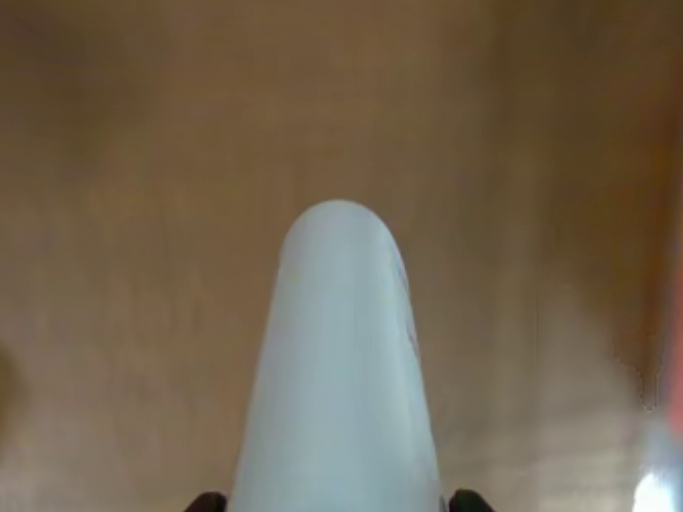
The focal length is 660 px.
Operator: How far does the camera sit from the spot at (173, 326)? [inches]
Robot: Somewhere near 9.7 in.
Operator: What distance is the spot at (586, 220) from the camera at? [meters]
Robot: Roughly 0.254 m from the viewpoint.
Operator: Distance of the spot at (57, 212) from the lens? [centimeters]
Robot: 23.6 cm.
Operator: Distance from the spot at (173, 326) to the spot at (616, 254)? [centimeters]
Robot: Approximately 17.3 cm.
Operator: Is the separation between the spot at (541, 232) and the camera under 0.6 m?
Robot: yep
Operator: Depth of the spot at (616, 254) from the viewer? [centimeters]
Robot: 25.8 cm from the camera.
